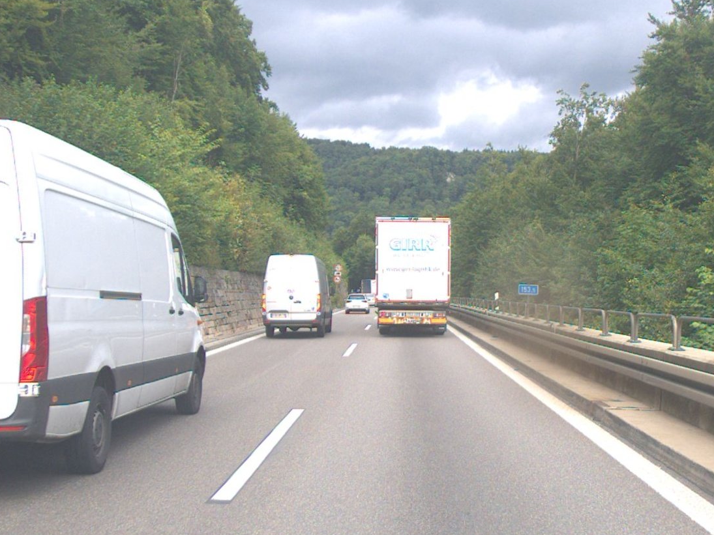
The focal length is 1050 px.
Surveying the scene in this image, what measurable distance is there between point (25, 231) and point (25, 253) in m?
0.15

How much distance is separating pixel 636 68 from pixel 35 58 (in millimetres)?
28850

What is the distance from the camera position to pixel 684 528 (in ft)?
22.3

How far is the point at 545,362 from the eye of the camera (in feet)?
67.9

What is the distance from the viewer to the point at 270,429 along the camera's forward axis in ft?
38.0

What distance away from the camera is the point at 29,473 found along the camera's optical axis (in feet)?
24.5

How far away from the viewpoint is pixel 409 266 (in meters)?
35.0

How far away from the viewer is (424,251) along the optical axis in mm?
34995

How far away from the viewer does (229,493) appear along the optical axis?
314 inches

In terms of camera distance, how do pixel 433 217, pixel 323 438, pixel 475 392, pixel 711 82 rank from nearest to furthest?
pixel 323 438
pixel 475 392
pixel 433 217
pixel 711 82

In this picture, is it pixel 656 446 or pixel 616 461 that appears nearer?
pixel 616 461

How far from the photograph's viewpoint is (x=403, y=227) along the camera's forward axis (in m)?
35.0

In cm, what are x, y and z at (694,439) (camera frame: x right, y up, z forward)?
(322, -157, 984)

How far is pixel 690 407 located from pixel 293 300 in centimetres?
2272

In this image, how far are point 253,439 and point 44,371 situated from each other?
3753 millimetres

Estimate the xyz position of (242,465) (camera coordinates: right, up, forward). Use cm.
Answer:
(-100, -165, 923)

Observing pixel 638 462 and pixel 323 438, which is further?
pixel 323 438

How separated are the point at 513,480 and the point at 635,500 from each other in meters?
1.07

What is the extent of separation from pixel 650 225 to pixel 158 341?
30.6 m

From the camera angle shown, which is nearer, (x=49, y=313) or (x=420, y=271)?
(x=49, y=313)

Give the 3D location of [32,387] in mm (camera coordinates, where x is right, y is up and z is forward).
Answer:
(-1978, -700, 6567)

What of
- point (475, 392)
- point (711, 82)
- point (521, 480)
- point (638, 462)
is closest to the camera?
point (521, 480)

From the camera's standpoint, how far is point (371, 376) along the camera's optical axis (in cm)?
1908
